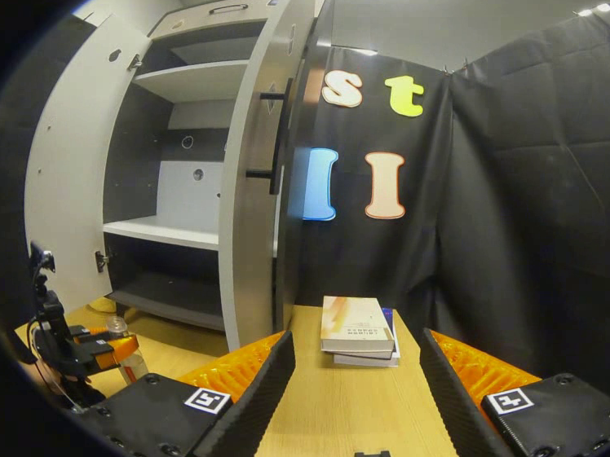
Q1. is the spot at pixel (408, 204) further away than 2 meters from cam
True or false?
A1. false

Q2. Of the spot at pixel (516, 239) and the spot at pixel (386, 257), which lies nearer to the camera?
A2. spot at pixel (516, 239)

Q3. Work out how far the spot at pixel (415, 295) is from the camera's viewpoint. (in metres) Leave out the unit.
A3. 1.022

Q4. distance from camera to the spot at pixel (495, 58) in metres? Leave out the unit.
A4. 0.652

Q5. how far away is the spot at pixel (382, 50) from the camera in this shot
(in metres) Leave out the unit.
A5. 1.070

